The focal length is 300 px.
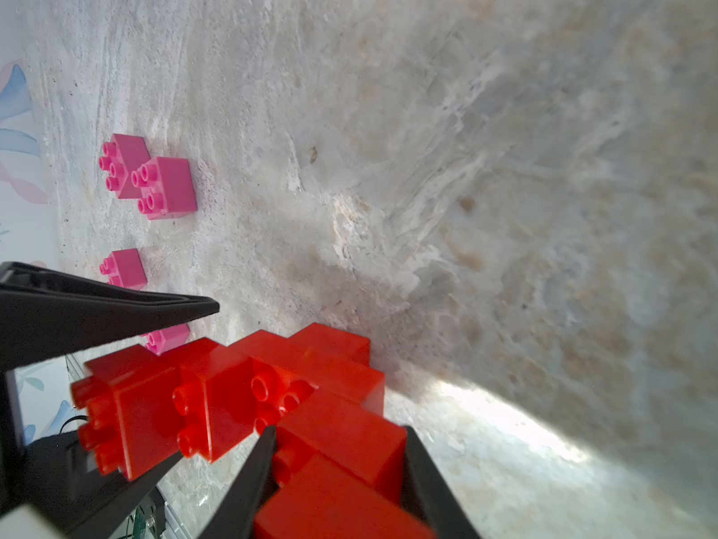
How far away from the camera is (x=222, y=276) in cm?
19.0

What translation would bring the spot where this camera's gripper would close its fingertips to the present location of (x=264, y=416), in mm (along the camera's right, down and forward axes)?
(-33, 1, 18)

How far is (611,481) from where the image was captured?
0.299 feet

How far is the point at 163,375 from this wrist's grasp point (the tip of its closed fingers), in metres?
0.070

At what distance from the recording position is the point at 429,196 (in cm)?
10.6

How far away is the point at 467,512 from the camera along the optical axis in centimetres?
12.0

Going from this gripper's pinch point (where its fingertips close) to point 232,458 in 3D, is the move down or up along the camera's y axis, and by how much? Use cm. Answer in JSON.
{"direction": "down", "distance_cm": 8.5}

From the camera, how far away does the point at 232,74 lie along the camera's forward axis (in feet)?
0.500

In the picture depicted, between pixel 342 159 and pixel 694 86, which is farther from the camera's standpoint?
pixel 342 159

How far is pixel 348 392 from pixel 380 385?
0.040 ft

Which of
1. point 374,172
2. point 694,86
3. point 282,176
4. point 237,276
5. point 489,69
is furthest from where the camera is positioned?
point 237,276

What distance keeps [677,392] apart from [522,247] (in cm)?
4.9

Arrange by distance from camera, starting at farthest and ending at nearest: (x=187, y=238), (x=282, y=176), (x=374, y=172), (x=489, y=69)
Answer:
1. (x=187, y=238)
2. (x=282, y=176)
3. (x=374, y=172)
4. (x=489, y=69)

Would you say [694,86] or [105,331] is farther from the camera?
[105,331]

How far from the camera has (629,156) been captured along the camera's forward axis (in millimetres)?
77

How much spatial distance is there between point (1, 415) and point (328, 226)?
142 millimetres

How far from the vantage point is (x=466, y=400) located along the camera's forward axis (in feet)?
0.366

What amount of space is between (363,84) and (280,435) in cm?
11.3

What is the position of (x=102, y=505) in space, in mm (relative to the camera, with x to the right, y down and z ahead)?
(-93, 79, 105)

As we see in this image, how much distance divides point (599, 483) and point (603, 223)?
7.2 centimetres

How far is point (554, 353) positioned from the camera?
9.3cm

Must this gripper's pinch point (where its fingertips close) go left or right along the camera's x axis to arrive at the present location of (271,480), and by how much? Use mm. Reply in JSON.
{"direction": "left", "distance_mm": 20}

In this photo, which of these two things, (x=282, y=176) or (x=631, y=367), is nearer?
(x=631, y=367)

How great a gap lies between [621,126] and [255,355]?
0.128 metres

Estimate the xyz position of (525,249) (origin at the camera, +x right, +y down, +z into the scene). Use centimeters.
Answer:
(5.0, -0.6, 9.3)

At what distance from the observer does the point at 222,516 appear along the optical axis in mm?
63

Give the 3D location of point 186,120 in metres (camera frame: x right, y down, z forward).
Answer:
(-0.107, -0.086, 0.183)
